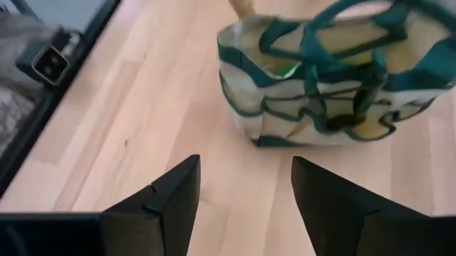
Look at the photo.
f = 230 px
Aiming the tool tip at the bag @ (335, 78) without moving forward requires 8 cm to the right and 3 cm up.
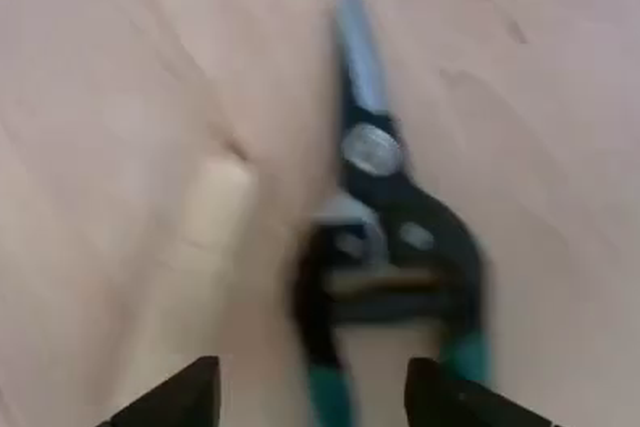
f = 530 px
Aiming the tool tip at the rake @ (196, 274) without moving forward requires 3 cm to the left and 1 cm up.
